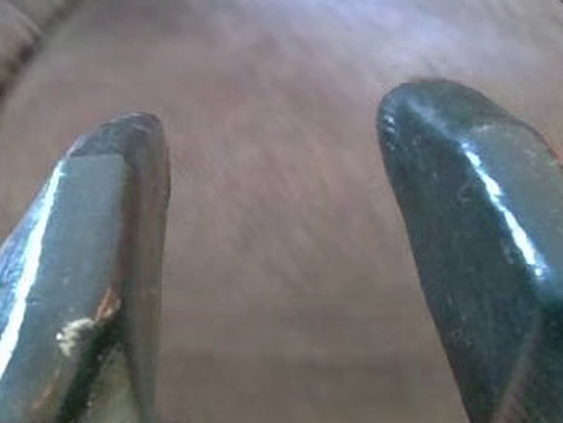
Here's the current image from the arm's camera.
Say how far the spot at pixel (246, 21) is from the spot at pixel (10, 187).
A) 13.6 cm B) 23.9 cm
B
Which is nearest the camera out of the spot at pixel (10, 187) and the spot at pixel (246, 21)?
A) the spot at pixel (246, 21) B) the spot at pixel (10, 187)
B
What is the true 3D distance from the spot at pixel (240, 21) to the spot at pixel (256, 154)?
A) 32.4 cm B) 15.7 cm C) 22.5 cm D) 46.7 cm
B
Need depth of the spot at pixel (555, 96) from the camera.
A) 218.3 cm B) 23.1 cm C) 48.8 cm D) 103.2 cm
C
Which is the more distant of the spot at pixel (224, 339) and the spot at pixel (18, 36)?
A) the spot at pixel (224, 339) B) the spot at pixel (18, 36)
B
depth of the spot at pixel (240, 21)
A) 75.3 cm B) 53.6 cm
B
